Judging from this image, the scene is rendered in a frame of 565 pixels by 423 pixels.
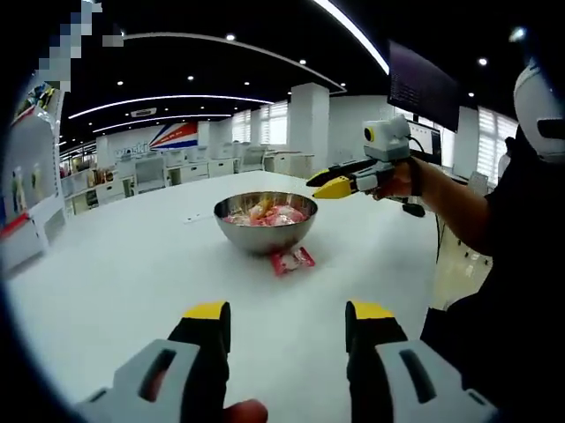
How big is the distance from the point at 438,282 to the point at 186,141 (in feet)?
26.458

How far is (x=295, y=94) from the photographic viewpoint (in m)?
4.017

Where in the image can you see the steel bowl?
[265,222]

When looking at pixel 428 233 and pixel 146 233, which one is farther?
pixel 428 233

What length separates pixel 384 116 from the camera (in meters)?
3.843

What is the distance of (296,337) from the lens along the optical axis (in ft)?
0.617

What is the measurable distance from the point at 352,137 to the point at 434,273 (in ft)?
16.582

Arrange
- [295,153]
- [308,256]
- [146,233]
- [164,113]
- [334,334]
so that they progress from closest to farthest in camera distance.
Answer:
[334,334], [308,256], [146,233], [295,153], [164,113]

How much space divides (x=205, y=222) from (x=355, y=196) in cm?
60.3

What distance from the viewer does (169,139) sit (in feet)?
19.104

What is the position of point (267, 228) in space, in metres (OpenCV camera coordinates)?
(-0.030, 0.020, 0.272)

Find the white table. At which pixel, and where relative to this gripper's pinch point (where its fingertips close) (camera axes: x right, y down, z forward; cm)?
(132, 264), offset (-32.2, 5.4, 15.2)

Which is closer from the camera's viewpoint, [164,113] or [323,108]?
[323,108]

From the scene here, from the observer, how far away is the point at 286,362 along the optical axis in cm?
15.5

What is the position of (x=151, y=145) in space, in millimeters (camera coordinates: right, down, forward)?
(-5477, -2761, 5570)

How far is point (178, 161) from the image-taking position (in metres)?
1.993

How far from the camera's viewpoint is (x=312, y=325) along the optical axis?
8.12 inches

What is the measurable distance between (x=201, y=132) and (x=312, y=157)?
491.6 centimetres

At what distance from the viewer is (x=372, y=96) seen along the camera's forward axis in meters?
3.855
